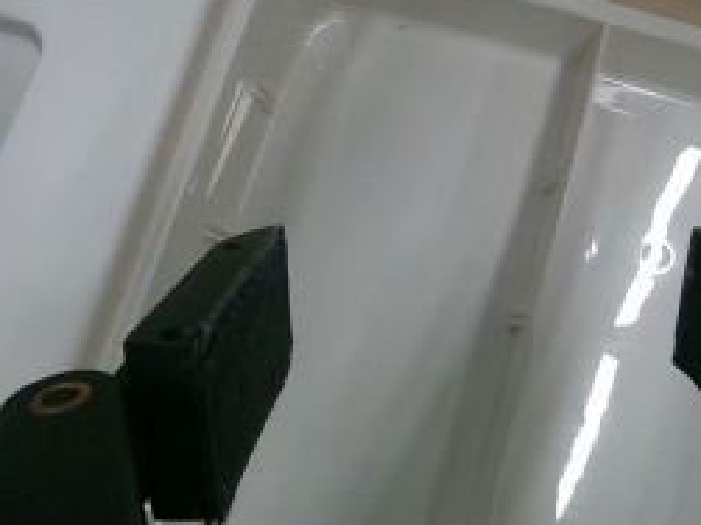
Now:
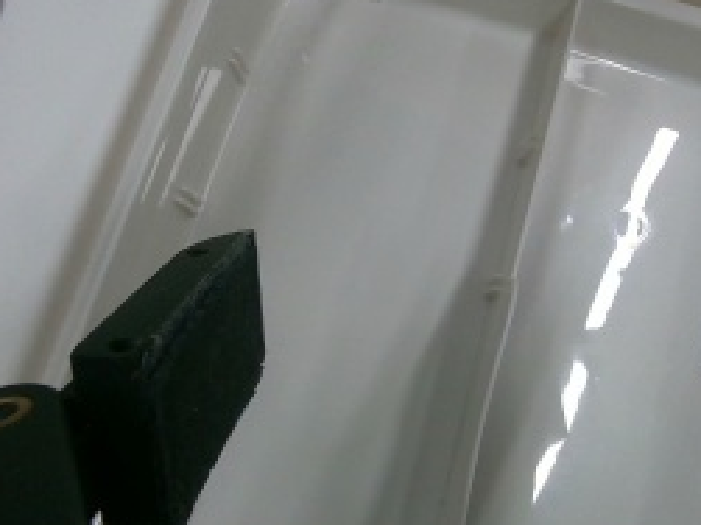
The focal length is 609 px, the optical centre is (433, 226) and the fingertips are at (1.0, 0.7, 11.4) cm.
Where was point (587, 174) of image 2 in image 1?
[613, 199]
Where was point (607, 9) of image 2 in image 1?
[635, 38]
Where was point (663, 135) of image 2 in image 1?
[691, 159]
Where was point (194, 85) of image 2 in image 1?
[228, 107]
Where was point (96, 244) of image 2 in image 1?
[143, 246]
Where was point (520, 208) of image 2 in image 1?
[546, 237]
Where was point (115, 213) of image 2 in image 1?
[159, 222]
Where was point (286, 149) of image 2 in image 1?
[314, 171]
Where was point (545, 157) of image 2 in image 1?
[573, 177]
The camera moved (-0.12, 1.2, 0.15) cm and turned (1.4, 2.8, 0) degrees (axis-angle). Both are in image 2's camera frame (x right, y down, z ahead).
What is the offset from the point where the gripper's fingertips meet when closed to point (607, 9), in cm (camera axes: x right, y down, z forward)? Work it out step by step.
In image 1: (635, 38)
Lens distortion: small
Corrected for the turn = (635, 38) rotated by (-1.4, -2.8, 0) degrees = (601, 57)
Parallax in y = 57 - 9 = 48 px
Pixels from centre = 57 - 226 = -169 px
Depth = (focal length * move down - pixels from centre * move ahead) / parallax = (609 * 1.2 - (-169) * 0.15) / 48 = (730.8 - (-25.35)) / 48 = 756.15 / 48 = 15.8 cm
Right of the camera = (x - centre x) * depth / focal length = (607 - 433) * 15.8 / 609 = 4.5 cm
Down from the camera = (y - centre y) * depth / focal length = (9 - 226) * 15.8 / 609 = -5.6 cm
Offset = (right, down, depth) - fingertips = (4.5, -5.6, 15.8) - (1.0, 0.7, 11.4) = (3.5, -6.3, 4.4) cm
Would closing now pinch that exact spot? no
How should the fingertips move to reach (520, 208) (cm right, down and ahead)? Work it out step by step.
In image 1: (546, 237)
Lens distortion: small
Corrected for the turn = (546, 237) rotated by (-1.4, -2.8, 0) degrees = (516, 252)
Parallax in y = 252 - 208 = 44 px
Pixels from centre = 252 - 226 = 26 px
Depth = (focal length * move down - pixels from centre * move ahead) / parallax = (609 * 1.2 - 26 * 0.15) / 44 = (730.8 - 3.9) / 44 = 726.9 / 44 = 16.5 cm
Right of the camera = (x - centre x) * depth / focal length = (520 - 433) * 16.5 / 609 = 2.4 cm
Down from the camera = (y - centre y) * depth / focal length = (208 - 226) * 16.5 / 609 = -0.5 cm
Offset = (right, down, depth) - fingertips = (2.4, -0.5, 16.5) - (1.0, 0.7, 11.4) = (1.4, -1.2, 5.1) cm
Would closing now pinch that exact spot? no
